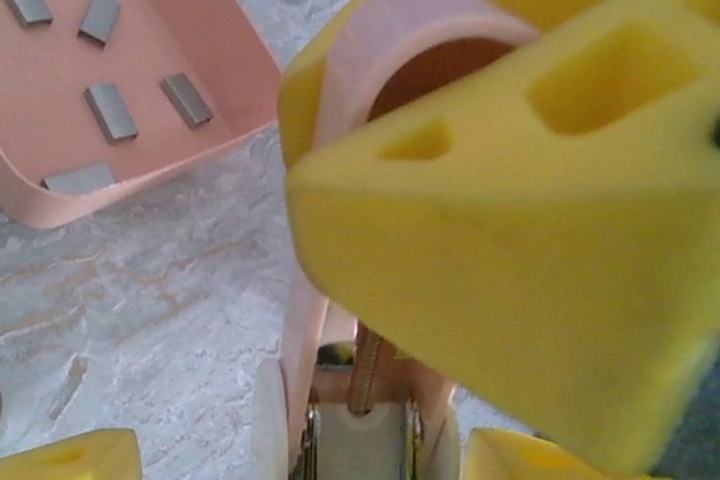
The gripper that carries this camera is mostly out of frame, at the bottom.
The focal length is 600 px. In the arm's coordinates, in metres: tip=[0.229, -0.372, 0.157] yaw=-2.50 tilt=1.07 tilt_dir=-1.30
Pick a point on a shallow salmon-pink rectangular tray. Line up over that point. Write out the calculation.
Shallow salmon-pink rectangular tray: at (8, 94)
Spot straight below the gripper: (302, 462)
Offset right in the picture: about -0.056 m
Offset up in the picture: about 0.149 m
Picture right, in the arm's axes = (cos(yaw), sin(yaw)) = (cos(-2.50), sin(-2.50)) = (-0.801, -0.598)
Picture up, in the arm's axes = (-sin(yaw), cos(yaw)) = (0.598, -0.801)
Move = offset right * picture right + offset up * picture up = -0.056 * (-0.801, -0.598) + 0.149 * (0.598, -0.801) = (0.134, -0.086) m
New position = tip + move = (0.229, -0.372) + (0.134, -0.086) = (0.363, -0.458) m
Distance to move = sqrt(0.134^2 + (-0.086)^2) = 0.159 m
Lined up before moving (within 0.02 m)? 0.159 >= 0.02, so no
